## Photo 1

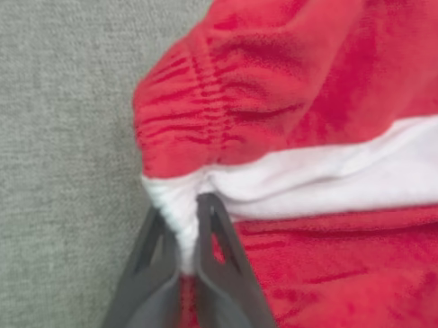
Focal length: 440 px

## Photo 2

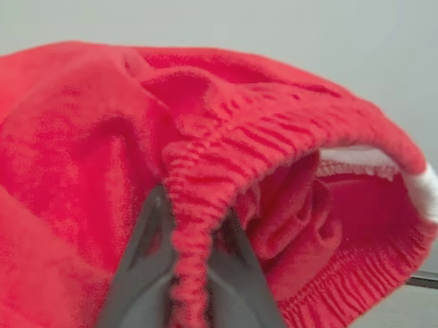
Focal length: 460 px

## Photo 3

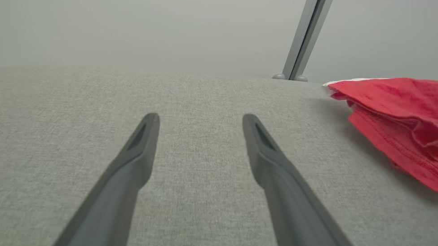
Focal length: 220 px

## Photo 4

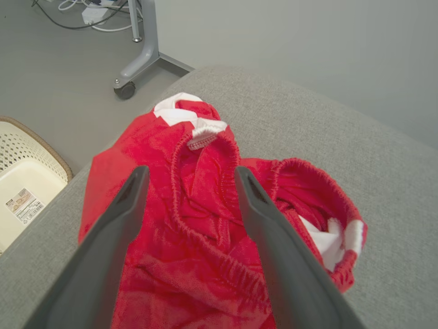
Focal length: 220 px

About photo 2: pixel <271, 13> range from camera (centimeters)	54.6
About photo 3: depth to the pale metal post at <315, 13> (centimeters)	57.9
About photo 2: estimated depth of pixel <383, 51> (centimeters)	54.9
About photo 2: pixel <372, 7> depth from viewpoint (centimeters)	51.8
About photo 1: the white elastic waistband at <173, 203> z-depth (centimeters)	8.6
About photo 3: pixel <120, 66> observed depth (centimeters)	63.1
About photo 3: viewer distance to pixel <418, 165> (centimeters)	18.9
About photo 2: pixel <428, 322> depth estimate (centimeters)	40.7
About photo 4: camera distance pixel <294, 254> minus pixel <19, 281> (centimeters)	-10.0
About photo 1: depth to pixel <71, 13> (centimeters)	13.7
